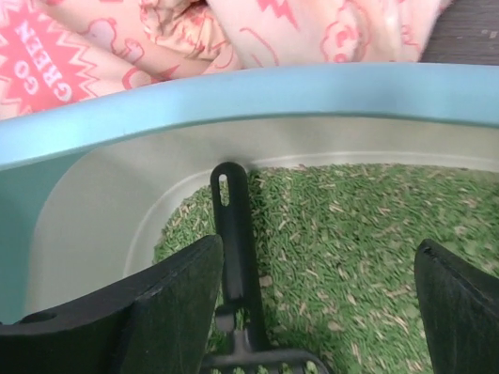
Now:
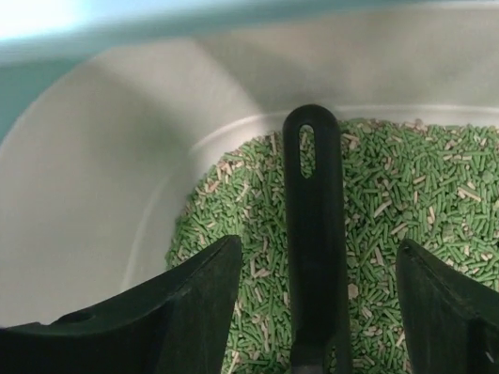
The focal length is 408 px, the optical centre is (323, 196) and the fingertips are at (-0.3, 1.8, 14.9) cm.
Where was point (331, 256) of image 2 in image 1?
[244, 254]
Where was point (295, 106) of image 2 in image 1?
[217, 164]
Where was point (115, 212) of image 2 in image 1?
[112, 240]
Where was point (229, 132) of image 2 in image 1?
[184, 184]
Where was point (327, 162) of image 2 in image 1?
[239, 195]
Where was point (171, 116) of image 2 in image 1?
[144, 177]
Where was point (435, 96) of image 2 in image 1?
[310, 148]
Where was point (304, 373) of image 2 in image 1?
[223, 323]
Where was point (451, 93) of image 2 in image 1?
[320, 146]
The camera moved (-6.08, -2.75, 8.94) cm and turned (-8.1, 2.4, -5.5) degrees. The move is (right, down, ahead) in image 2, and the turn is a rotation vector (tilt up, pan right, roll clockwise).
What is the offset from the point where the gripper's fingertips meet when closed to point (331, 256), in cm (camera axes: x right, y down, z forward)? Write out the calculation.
Match in image 1: (244, 254)
Lens distortion: small
With the camera's turn undone = (244, 254) rotated by (8.1, -2.4, 5.5) degrees = (224, 188)
Shift in x = 224 - 331 = -107 px
Pixels from centre = 224 - 323 = -99 px
Depth = (focal length * move right - pixels from centre * move ahead) / shift = (408 * (-6.08) - (-99) * 8.94) / (-107) = (-2480.64 - (-885.06)) / (-107) = -1595.58 / (-107) = 14.9 cm
Right of the camera = (x - centre x) * depth / focal length = (331 - 323) * 14.9 / 408 = 0.3 cm
Down from the camera = (y - centre y) * depth / focal length = (256 - 196) * 14.9 / 408 = 2.2 cm
Offset = (right, down, depth) - fingertips = (0.3, 2.2, 14.9) - (-0.3, 1.8, 14.9) = (0.6, 0.4, 0.0) cm
If I closed now, would that point be between the fingertips? yes
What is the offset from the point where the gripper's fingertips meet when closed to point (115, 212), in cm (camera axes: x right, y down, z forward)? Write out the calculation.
Match in image 1: (112, 240)
Lens distortion: small
With the camera's turn undone = (112, 240) rotated by (8.1, -2.4, 5.5) degrees = (90, 161)
Shift in y = 161 - 212 = -51 px
Pixels from centre = 161 - 196 = -35 px
Depth = (focal length * move down - pixels from centre * move ahead) / shift = (408 * (-2.75) - (-35) * 8.94) / (-51) = (-1122 - (-312.9)) / (-51) = -809.1 / (-51) = 15.9 cm
Right of the camera = (x - centre x) * depth / focal length = (115 - 323) * 15.9 / 408 = -8.1 cm
Down from the camera = (y - centre y) * depth / focal length = (212 - 196) * 15.9 / 408 = 0.6 cm
Offset = (right, down, depth) - fingertips = (-8.1, 0.6, 15.9) - (-0.3, 1.8, 14.9) = (-7.8, -1.2, 1.0) cm
If I closed now, would that point be between the fingertips? no
